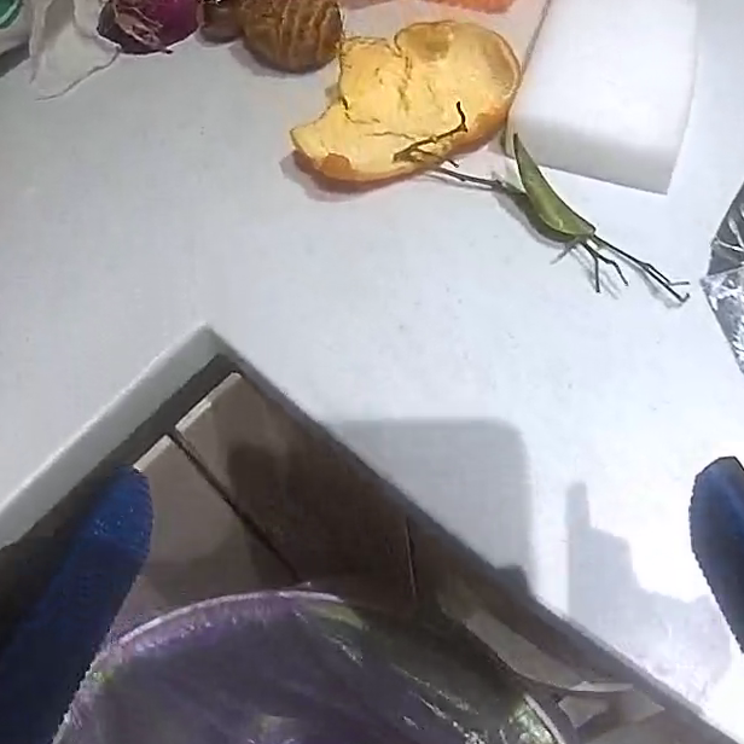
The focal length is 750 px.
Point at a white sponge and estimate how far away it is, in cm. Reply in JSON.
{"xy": [604, 97], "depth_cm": 25.0}
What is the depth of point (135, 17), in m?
0.294
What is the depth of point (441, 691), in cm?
29.2
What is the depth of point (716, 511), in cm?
10.1
